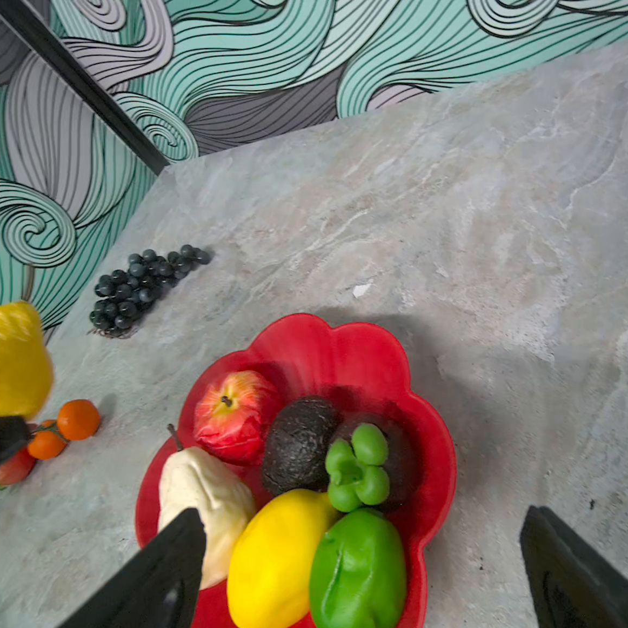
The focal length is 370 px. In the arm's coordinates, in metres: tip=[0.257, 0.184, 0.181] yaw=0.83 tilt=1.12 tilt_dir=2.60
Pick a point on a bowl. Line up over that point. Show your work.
Bowl: at (345, 363)
Where the gripper would land: (465, 565)
Gap right in the picture ≈ -0.071 m
Gap up in the picture ≈ 0.136 m
Picture right, in the arm's axes = (cos(yaw), sin(yaw)) = (cos(0.83), sin(0.83)) = (0.675, 0.738)
Picture up, in the arm's axes = (-sin(yaw), cos(yaw)) = (-0.738, 0.675)
Move = gap right · picture right + gap up · picture up = -0.071 · (0.675, 0.738) + 0.136 · (-0.738, 0.675) = (-0.148, 0.039) m
Goal = tip + move = (0.257, 0.184) + (-0.148, 0.039) = (0.109, 0.223) m
Length of the move = √((-0.148)² + 0.039²) = 0.153 m
Already lined up (within 0.02 m)? 0.153 ≥ 0.02, so no
